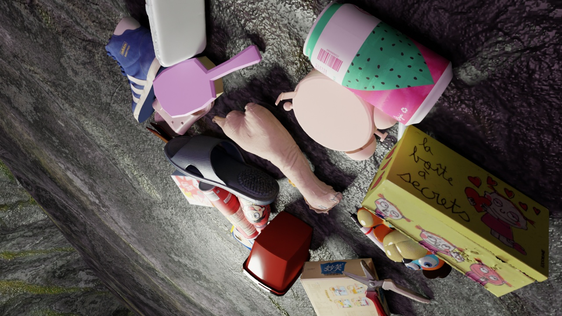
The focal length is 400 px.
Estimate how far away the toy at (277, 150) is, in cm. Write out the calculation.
Edge pixels: (233, 110), (339, 202)
Real size across the view ≈ 26.5 cm
Size in the image = √((339 - 233)² + (202 - 110)²) = 140 px
Depth = focal length × real size / size in the image = 400 × 26.5 / 140 = 75.7 cm
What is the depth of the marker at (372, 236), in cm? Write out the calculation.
Edge pixels: (349, 213), (392, 230)
Real size across the view ≈ 8.7 cm
Size in the image = √((392 - 349)² + (230 - 213)²) = 46 px
Depth = focal length × real size / size in the image = 400 × 8.7 / 46 = 75.7 cm
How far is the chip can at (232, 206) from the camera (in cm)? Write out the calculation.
Edge pixels: (200, 181), (255, 238)
Real size across the view ≈ 18.3 cm
Size in the image = √((255 - 200)² + (238 - 181)²) = 79 px
Depth = focal length × real size / size in the image = 400 × 18.3 / 79 = 92.7 cm
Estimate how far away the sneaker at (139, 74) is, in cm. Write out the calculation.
Edge pixels: (117, 25), (153, 111)
Real size across the view ≈ 18.6 cm
Size in the image = √((153 - 117)² + (111 - 25)²) = 93 px
Depth = focal length × real size / size in the image = 400 × 18.6 / 93 = 80.0 cm
